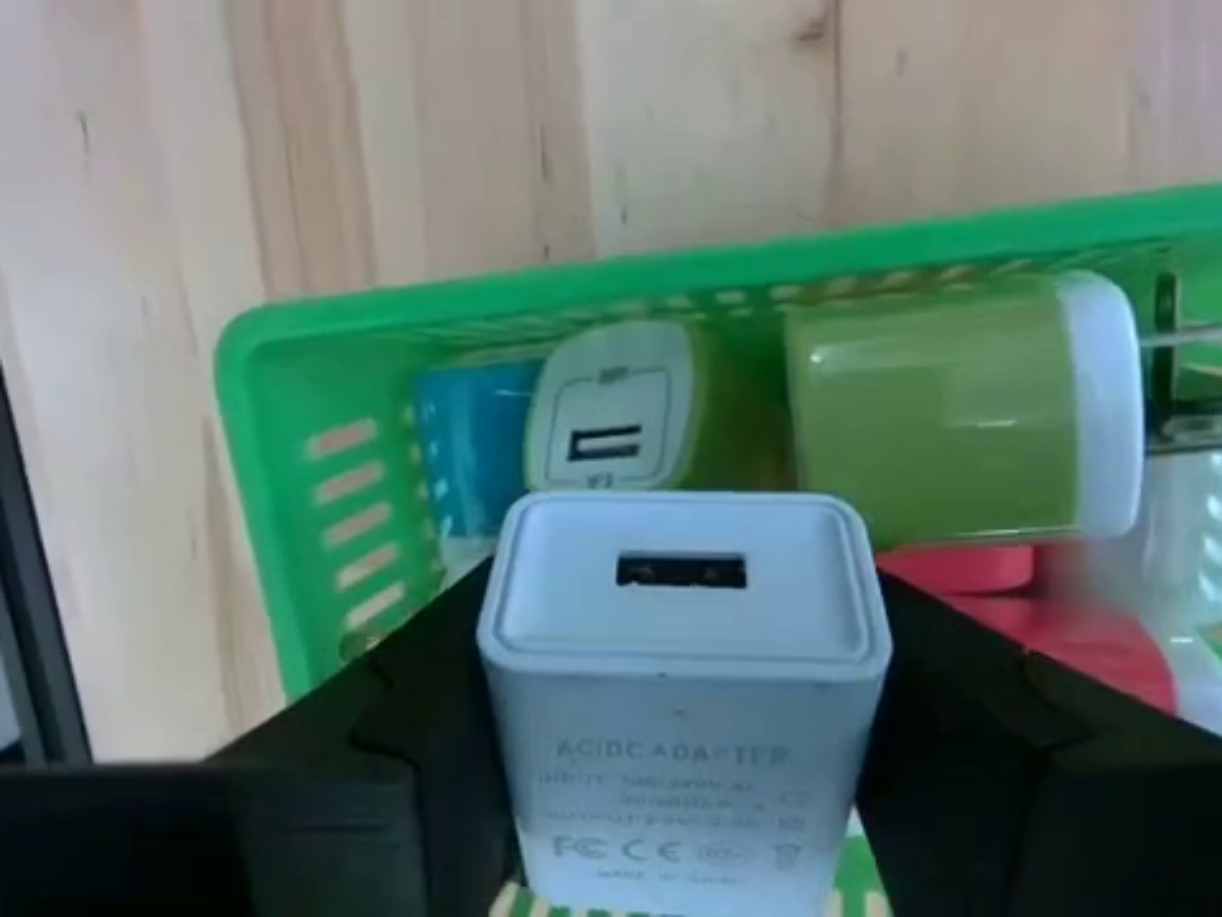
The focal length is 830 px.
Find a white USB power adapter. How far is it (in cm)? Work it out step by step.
Position in the image: (688, 648)
Opposite edges: (493, 698), (875, 707)
Apparent size = √((875 - 493)² + (707 - 698)²) = 382 px
Physical size ≈ 3.4 cm
Distance from the camera = focal length × physical size / apparent size = 830 × 3.4 / 382 = 7.4 cm
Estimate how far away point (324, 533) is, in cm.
13.6
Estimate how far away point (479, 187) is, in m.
0.16
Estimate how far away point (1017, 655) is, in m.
0.07
